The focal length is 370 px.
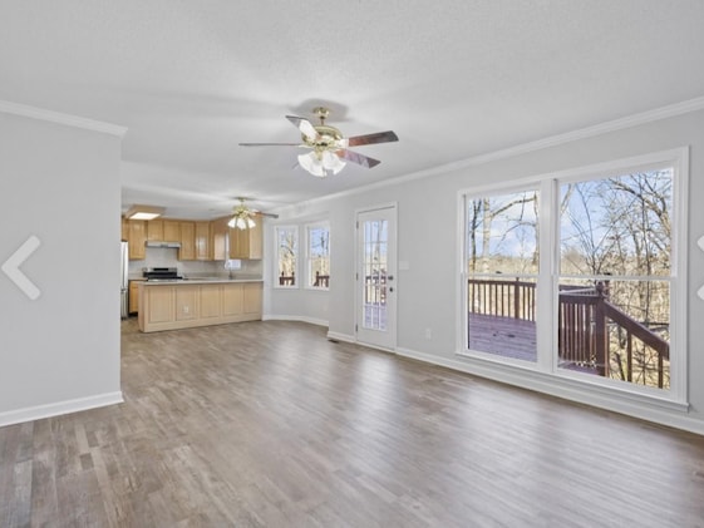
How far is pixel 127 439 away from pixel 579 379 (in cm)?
382

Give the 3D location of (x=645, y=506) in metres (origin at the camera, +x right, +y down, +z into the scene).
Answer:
(1.55, 1.27, 1.86)

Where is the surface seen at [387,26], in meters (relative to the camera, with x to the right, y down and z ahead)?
(0.19, -1.25, 1.92)

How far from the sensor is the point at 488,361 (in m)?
4.05

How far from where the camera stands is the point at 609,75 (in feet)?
7.67

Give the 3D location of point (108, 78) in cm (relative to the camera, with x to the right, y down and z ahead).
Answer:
(-163, -125, 255)

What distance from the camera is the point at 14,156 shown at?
308cm

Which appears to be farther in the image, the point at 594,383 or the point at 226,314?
the point at 226,314

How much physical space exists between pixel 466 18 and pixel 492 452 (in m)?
2.62

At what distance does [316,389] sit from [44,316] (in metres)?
2.42

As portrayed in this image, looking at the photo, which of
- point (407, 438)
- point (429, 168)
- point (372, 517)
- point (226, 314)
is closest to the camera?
point (372, 517)

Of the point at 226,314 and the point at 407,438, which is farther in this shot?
the point at 226,314

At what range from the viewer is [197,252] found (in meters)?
9.88

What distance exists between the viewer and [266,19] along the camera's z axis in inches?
74.6

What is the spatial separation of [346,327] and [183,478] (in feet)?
13.5

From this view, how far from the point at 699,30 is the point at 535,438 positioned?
8.79 ft

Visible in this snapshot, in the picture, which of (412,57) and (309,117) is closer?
(412,57)

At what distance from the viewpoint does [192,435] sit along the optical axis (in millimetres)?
2785

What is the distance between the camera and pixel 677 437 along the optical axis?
102 inches

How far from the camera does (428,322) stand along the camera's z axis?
4.78 m

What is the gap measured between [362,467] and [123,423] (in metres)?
2.01

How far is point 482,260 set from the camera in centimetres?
432

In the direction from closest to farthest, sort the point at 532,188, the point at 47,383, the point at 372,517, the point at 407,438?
the point at 372,517, the point at 407,438, the point at 47,383, the point at 532,188
